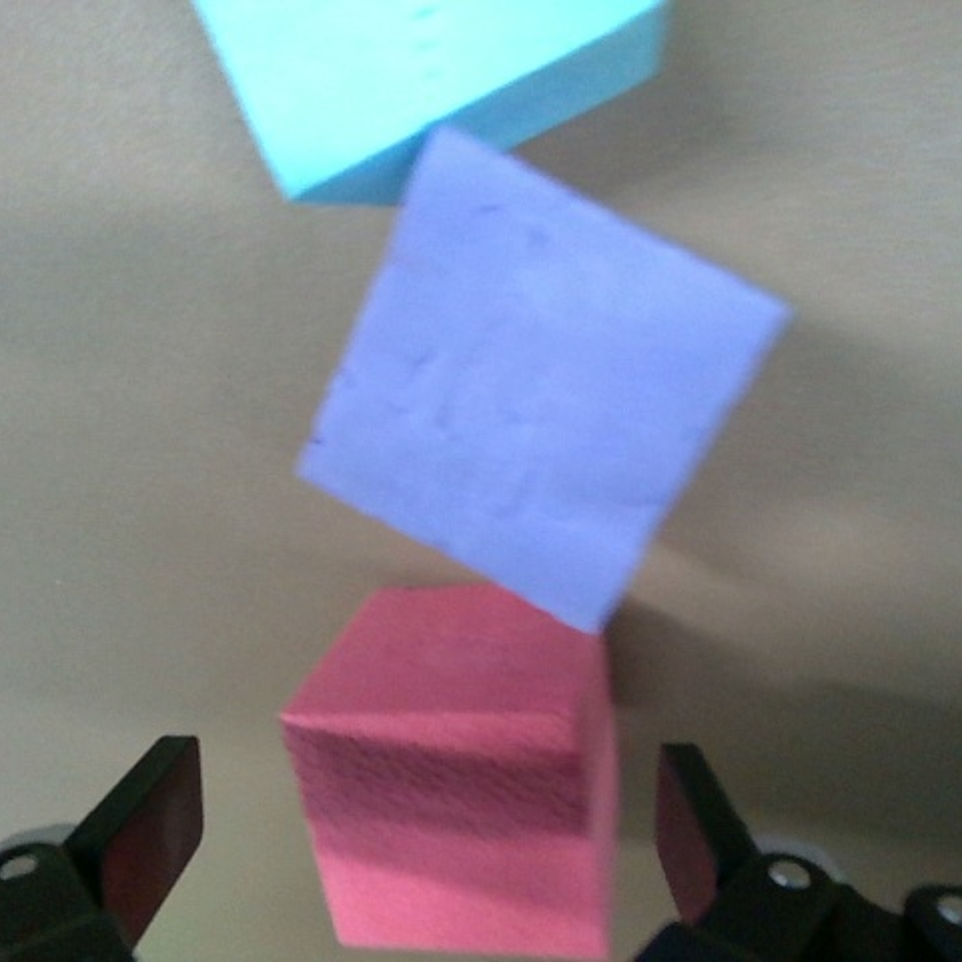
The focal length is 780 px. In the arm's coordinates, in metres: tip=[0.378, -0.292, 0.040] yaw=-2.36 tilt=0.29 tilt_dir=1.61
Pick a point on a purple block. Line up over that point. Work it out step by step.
Purple block: pixel (546, 365)
Going straight down, the gripper lands at: (430, 783)
Gap right in the image ≈ 0.024 m
Gap up in the image ≈ 0.090 m
Image right, in the arm's axes = (cos(yaw), sin(yaw)) = (cos(-2.36), sin(-2.36)) = (-0.710, -0.704)
Image up, in the arm's axes = (-sin(yaw), cos(yaw)) = (0.704, -0.710)
Move = gap right * image right + gap up * image up = 0.024 * (-0.710, -0.704) + 0.090 * (0.704, -0.710) = (0.046, -0.081) m
New position = tip + move = (0.378, -0.292) + (0.046, -0.081) = (0.424, -0.373) m
Distance to move = sqrt(0.046^2 + (-0.081)^2) = 0.093 m
Lined up already (within 0.02 m)? 0.093 >= 0.02, so no
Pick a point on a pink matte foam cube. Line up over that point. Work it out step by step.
Pink matte foam cube: pixel (447, 736)
Going straight down, the gripper lands at: (430, 783)
Gap right in the image ≈ 0.007 m
Gap up in the image ≈ 0.020 m
Image right, in the arm's axes = (cos(yaw), sin(yaw)) = (cos(-2.36), sin(-2.36)) = (-0.710, -0.704)
Image up, in the arm's axes = (-sin(yaw), cos(yaw)) = (0.704, -0.710)
Move = gap right * image right + gap up * image up = 0.007 * (-0.710, -0.704) + 0.020 * (0.704, -0.710) = (0.009, -0.019) m
New position = tip + move = (0.378, -0.292) + (0.009, -0.019) = (0.387, -0.311) m
Distance to move = sqrt(0.009^2 + (-0.019)^2) = 0.021 m
Lined up already (within 0.02 m)? 0.021 >= 0.02, so no
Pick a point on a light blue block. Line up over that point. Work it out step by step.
Light blue block: pixel (341, 81)
Going straight down, the gripper lands at: (430, 783)
Gap right in the image ≈ -0.006 m
Gap up in the image ≈ 0.131 m
Image right, in the arm's axes = (cos(yaw), sin(yaw)) = (cos(-2.36), sin(-2.36)) = (-0.710, -0.704)
Image up, in the arm's axes = (-sin(yaw), cos(yaw)) = (0.704, -0.710)
Move = gap right * image right + gap up * image up = -0.006 * (-0.710, -0.704) + 0.131 * (0.704, -0.710) = (0.096, -0.089) m
New position = tip + move = (0.378, -0.292) + (0.096, -0.089) = (0.474, -0.381) m
Distance to move = sqrt(0.096^2 + (-0.089)^2) = 0.131 m
Lined up already (within 0.02 m)? 0.131 >= 0.02, so no
